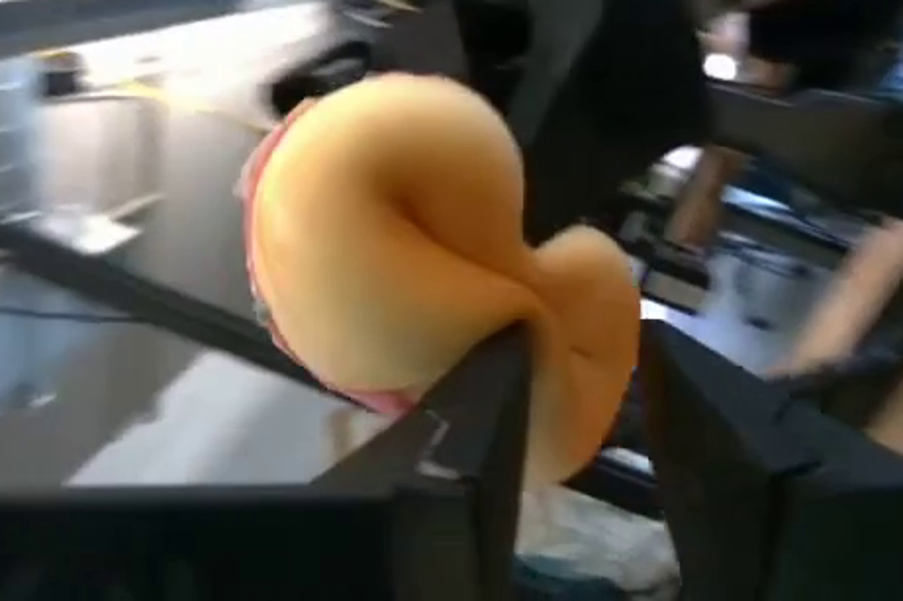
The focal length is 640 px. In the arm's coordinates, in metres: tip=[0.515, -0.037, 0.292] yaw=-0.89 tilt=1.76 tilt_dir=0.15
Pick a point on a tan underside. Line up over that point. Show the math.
Tan underside: at (441, 259)
Where the gripper would land: (596, 353)
Gap right in the picture ≈ 0.005 m, ignoring height (the point only appears left of the landing spot because of the viewpoint)
Gap up in the picture ≈ -0.012 m, ignoring height (the point only appears above the landing spot because of the viewpoint)
Picture right, in the arm's axes = (cos(yaw), sin(yaw)) = (cos(-0.89), sin(-0.89)) = (0.629, -0.777)
Picture up, in the arm's axes = (-sin(yaw), cos(yaw)) = (0.777, 0.629)
Move = gap right · picture right + gap up · picture up = 0.005 · (0.629, -0.777) + (-0.012) · (0.777, 0.629) = (-0.006, -0.011) m
Goal = tip + move = (0.515, -0.037) + (-0.006, -0.011) = (0.509, -0.048) m
Length of the move = √((-0.006)² + (-0.011)²) = 0.013 m
Lined up before the move (within 0.02 m)? 0.013 < 0.02, so yes
